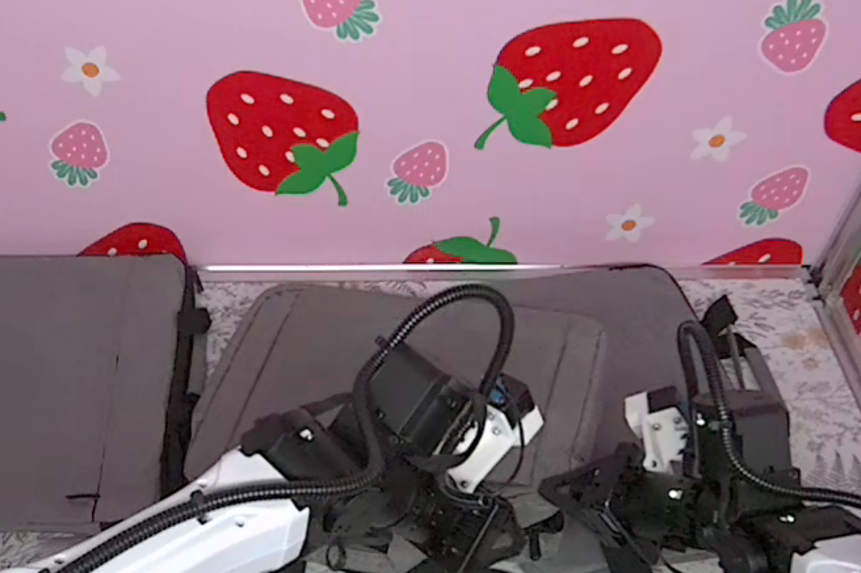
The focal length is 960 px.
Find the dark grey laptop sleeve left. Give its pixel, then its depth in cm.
(30, 363), 112.4 cm
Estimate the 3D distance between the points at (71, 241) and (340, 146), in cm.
37.4
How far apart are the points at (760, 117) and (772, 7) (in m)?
0.14
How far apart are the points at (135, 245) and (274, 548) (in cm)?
77.2
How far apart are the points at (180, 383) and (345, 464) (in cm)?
55.5
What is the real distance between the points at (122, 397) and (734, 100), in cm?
77.6
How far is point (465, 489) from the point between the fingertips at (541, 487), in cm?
19.5
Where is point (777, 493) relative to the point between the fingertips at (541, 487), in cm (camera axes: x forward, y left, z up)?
-17.8, -13.2, 1.8
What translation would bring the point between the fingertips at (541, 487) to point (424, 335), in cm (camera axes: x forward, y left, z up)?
-23.8, 13.1, 13.1
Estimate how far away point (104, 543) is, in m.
0.51
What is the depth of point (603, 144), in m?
1.13
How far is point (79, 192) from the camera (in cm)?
118.5
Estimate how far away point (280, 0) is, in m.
0.99
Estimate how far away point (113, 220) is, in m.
1.22
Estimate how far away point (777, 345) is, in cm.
117.2
